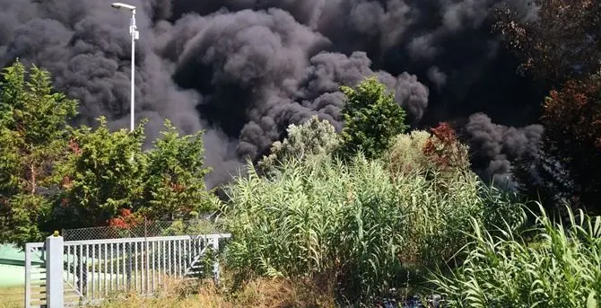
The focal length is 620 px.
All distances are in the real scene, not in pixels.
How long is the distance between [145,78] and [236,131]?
3246mm

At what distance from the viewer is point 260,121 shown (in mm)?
20172

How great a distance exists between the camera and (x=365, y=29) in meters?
19.6

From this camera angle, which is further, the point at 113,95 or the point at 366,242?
the point at 113,95

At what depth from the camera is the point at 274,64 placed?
2041cm

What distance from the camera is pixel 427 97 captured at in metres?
18.1

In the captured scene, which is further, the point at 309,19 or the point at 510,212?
the point at 309,19

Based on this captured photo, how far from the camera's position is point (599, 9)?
18.0 ft

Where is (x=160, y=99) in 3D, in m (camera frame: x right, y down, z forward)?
(-4.37, -1.70, 19.33)

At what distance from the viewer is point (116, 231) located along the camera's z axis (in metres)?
9.98

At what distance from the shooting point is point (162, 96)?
63.6 ft

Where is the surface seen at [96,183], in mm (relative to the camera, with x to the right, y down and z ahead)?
(-4010, 582, 12203)

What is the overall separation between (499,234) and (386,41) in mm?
13061

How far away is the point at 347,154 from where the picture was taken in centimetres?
1383

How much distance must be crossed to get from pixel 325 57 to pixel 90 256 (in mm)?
12525

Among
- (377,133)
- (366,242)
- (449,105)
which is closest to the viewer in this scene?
(366,242)

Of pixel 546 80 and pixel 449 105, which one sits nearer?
pixel 546 80

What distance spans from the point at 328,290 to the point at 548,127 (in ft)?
12.6

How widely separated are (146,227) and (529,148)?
878cm

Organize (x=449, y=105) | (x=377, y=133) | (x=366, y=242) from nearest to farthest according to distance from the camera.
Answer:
(x=366, y=242) < (x=377, y=133) < (x=449, y=105)

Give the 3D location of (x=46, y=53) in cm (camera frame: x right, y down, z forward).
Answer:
(-748, -296, 1827)

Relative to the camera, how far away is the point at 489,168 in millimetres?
16062

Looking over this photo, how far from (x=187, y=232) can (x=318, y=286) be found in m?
4.08
